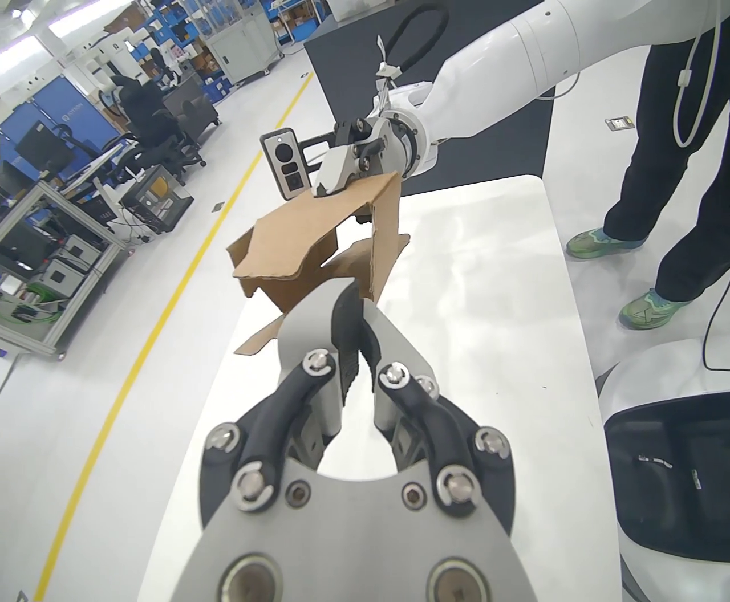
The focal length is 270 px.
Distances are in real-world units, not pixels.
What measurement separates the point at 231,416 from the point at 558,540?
47.4 cm

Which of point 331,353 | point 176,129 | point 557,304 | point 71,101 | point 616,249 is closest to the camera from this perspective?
point 331,353

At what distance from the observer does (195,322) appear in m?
1.709

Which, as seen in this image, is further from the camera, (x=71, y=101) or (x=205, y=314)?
(x=71, y=101)

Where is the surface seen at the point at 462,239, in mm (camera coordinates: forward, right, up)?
(477, 188, 115)

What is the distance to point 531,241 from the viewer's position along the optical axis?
1.392 ft

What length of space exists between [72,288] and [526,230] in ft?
10.531

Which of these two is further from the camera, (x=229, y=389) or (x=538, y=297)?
(x=229, y=389)

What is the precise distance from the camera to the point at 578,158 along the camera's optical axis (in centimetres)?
131.5

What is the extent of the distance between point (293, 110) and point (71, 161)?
2.174 metres

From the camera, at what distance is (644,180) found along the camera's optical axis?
0.747 m

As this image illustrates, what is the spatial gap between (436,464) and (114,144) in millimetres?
4450

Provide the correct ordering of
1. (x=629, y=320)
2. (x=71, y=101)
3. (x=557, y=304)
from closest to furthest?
(x=557, y=304), (x=629, y=320), (x=71, y=101)

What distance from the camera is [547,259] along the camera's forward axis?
1.310 ft

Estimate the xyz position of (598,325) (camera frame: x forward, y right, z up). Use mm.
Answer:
(926, 862, -76)

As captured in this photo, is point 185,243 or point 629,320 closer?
point 629,320

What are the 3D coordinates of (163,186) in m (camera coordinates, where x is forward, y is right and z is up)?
(2.560, -1.868, 1.145)

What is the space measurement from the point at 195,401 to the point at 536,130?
75.46 inches

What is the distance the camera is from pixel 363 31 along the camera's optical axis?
759 mm

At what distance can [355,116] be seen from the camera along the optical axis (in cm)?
97.0

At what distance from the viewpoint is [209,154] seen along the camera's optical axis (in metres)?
3.338

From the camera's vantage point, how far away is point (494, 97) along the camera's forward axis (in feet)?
0.928

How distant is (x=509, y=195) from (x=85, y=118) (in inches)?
327.06
